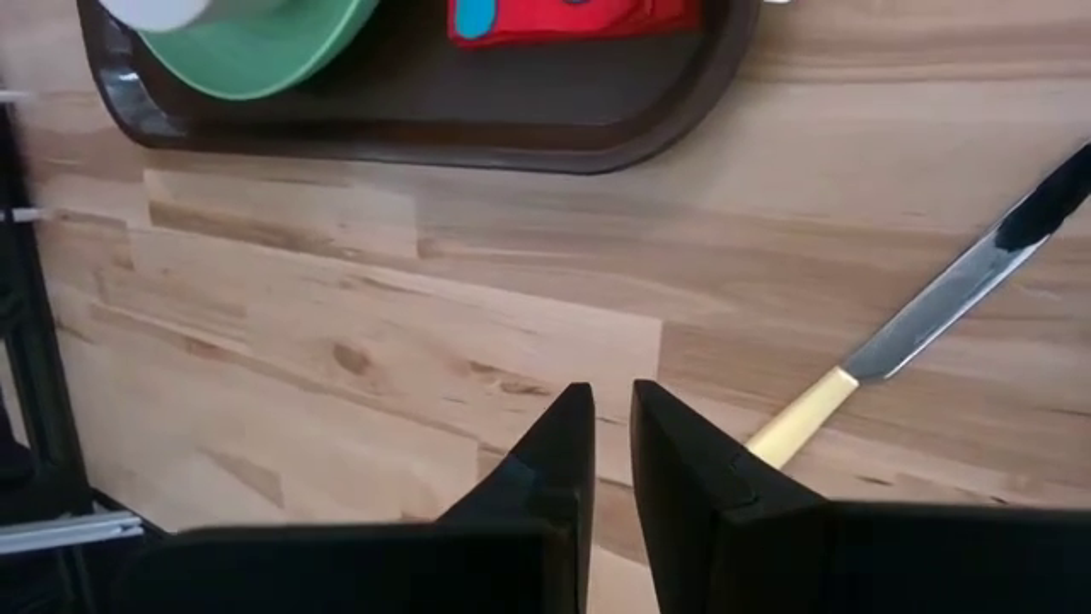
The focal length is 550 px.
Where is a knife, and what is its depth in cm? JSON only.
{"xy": [1016, 236], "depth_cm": 18.4}
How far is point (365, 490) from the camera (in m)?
0.385
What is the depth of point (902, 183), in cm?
19.6
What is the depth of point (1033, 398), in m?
0.192
